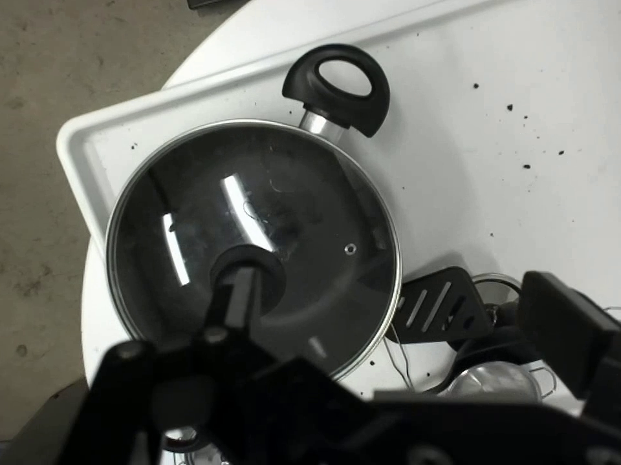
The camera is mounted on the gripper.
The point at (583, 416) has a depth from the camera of 85 mm.
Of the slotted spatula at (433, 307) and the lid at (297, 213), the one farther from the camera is the slotted spatula.
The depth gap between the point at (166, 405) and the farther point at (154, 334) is 305 mm.
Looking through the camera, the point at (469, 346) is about 480 mm away.
